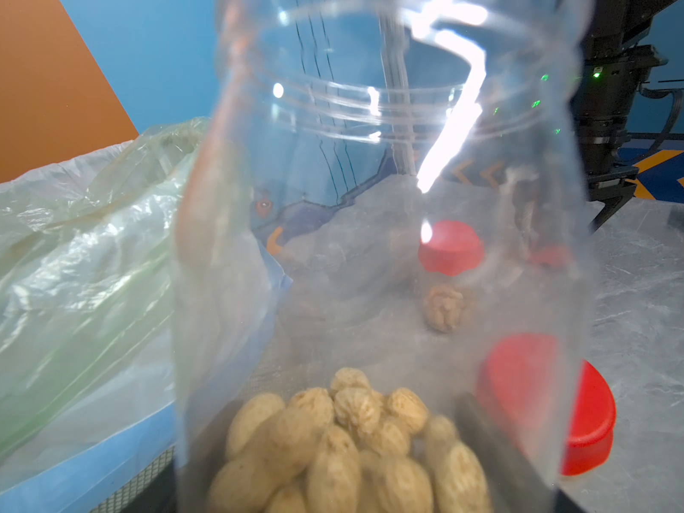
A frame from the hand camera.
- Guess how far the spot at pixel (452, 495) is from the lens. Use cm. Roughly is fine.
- Approximately 6 centimeters
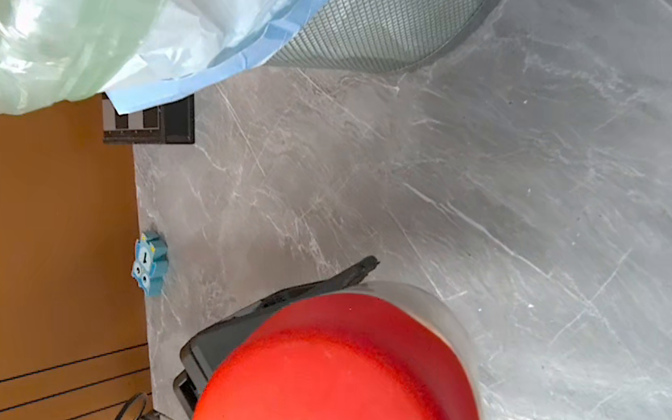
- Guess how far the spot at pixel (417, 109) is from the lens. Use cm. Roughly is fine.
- Approximately 42 centimeters
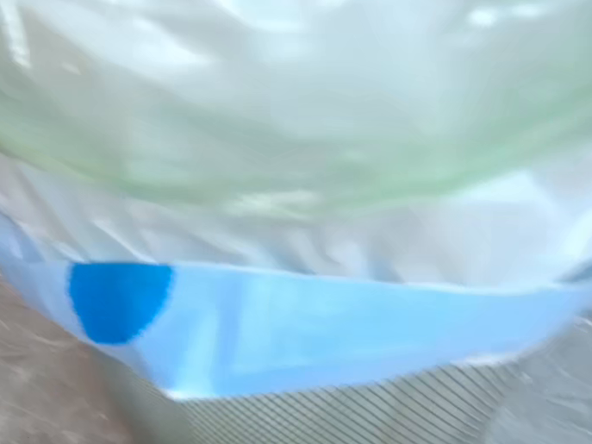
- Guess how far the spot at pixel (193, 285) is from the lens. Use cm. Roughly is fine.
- Approximately 12 centimeters
